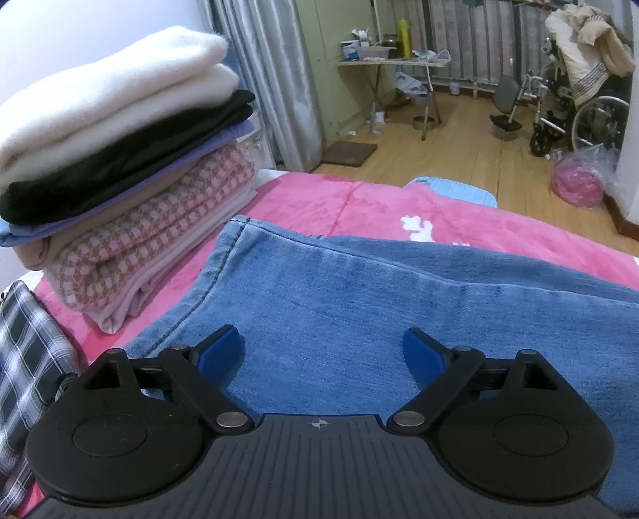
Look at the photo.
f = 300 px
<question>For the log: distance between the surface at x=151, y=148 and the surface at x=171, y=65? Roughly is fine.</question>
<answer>7 cm.</answer>
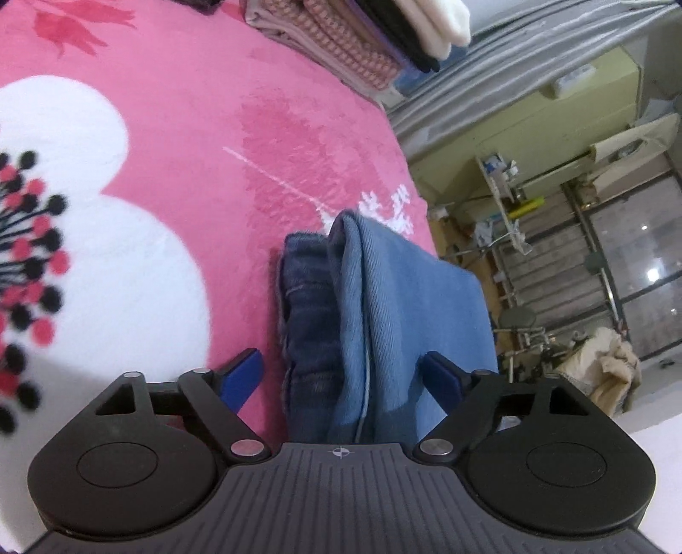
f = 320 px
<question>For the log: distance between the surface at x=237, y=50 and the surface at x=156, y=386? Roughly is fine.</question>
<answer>28 cm.</answer>
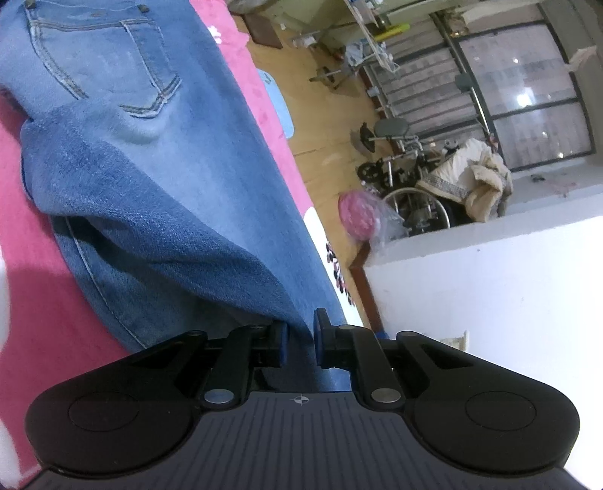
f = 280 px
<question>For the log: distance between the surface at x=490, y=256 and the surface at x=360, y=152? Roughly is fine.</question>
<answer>114 cm.</answer>
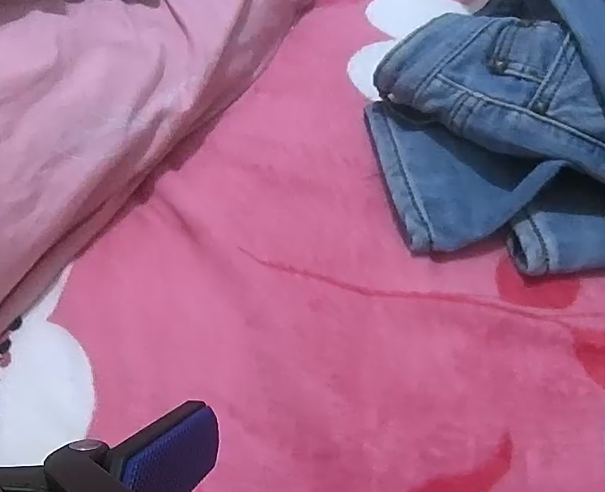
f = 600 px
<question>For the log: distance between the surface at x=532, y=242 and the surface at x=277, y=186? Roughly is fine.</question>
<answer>15 cm.</answer>
